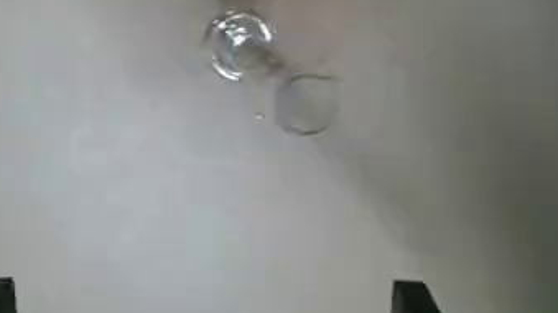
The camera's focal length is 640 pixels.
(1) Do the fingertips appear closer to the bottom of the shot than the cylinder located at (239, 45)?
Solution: Yep.
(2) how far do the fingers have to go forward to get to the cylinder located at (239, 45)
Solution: 38.9 cm.
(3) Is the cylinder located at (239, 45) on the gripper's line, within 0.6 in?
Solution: Nope.
